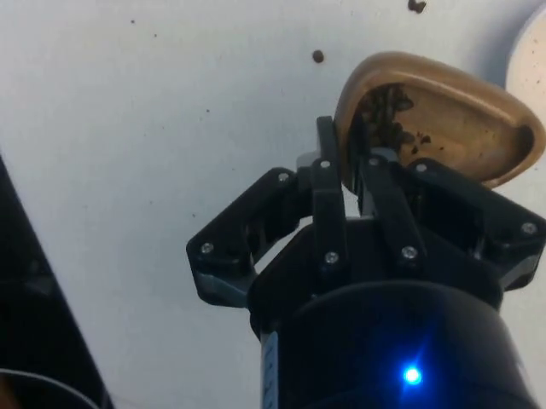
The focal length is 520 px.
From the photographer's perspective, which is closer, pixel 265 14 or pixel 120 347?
pixel 265 14

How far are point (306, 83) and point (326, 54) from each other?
0.094 feet

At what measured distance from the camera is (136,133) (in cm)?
47.4

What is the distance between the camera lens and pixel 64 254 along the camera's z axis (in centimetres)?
56.7

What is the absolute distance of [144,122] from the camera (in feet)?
1.53

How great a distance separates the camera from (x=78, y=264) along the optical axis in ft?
1.88

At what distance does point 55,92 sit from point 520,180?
41.0 cm

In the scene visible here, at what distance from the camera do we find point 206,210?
0.51 metres

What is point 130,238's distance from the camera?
542 mm

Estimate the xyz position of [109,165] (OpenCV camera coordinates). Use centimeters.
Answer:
(-15.8, -4.6, 49.7)

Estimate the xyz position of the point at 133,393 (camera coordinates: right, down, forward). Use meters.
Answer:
(-0.184, 0.235, 0.681)

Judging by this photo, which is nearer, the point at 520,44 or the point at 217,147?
the point at 520,44

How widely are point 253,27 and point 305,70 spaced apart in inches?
2.06

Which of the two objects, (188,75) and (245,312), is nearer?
(188,75)

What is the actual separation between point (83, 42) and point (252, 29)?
145 millimetres

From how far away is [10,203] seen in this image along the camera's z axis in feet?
1.78

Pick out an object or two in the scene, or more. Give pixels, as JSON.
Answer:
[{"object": "cup", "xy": [444, 110]}]

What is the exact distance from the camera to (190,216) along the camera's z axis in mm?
516
